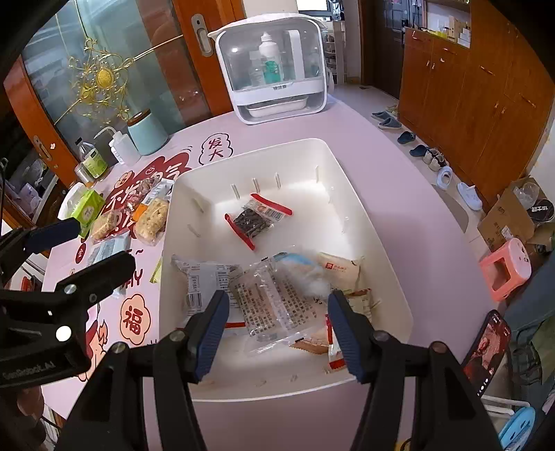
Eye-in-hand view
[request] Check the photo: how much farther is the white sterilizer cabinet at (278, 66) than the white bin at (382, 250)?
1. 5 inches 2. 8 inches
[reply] 2
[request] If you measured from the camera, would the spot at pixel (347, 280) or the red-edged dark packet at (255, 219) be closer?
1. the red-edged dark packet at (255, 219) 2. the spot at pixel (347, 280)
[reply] 2
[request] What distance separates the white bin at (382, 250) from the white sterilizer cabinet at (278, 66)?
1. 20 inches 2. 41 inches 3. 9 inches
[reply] 1
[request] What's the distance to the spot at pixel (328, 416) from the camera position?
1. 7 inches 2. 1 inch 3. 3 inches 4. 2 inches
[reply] 1
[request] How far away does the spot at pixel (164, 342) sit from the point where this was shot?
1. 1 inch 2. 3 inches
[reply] 2
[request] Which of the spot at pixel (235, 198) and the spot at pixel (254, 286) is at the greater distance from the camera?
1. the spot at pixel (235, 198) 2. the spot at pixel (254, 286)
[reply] 1
